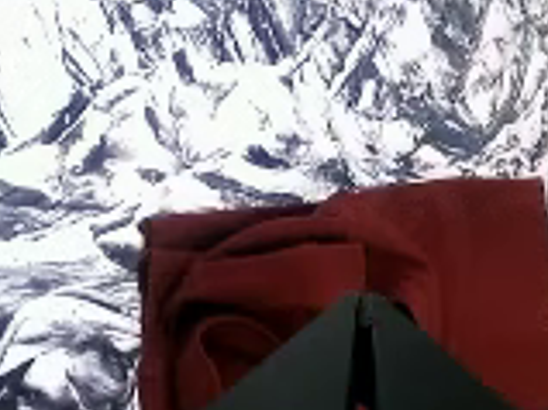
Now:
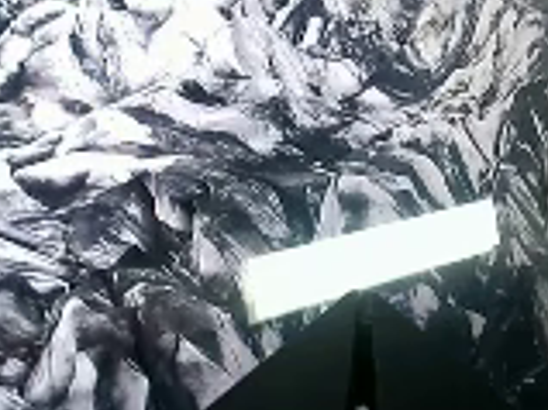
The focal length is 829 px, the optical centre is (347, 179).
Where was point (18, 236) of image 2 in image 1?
[102, 298]
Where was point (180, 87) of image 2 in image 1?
[246, 153]
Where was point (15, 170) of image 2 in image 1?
[98, 236]
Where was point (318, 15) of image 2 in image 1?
[372, 78]
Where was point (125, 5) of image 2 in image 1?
[194, 78]
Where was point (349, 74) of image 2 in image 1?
[404, 133]
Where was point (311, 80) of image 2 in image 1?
[368, 141]
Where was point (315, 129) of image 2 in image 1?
[373, 187]
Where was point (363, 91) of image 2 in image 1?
[418, 149]
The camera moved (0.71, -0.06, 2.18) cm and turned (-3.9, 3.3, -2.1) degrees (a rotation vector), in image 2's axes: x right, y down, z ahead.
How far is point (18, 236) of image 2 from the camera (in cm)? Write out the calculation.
Match in image 1: (102, 298)
Lens distortion: small
Corrected for the turn = (102, 298) rotated by (3.9, -3.3, 2.1) degrees = (48, 233)
Parallax in x = 48 - 18 = 30 px
Pixels from centre = 48 - 347 = -299 px
Depth = (focal length * move right - pixels from centre * move ahead) / parallax = (829 * 0.71 - (-299) * 2.18) / 30 = (588.59 - (-651.82)) / 30 = 1240.41 / 30 = 41.3 cm
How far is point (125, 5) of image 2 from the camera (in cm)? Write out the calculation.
Match in image 1: (194, 78)
Lens distortion: small
Corrected for the turn = (194, 78) rotated by (3.9, -3.3, 2.1) degrees = (147, 12)
Parallax in x = 147 - 125 = 22 px
Pixels from centre = 147 - 347 = -200 px
Depth = (focal length * move right - pixels from centre * move ahead) / parallax = (829 * 0.71 - (-200) * 2.18) / 22 = (588.59 - (-436)) / 22 = 1024.59 / 22 = 46.6 cm
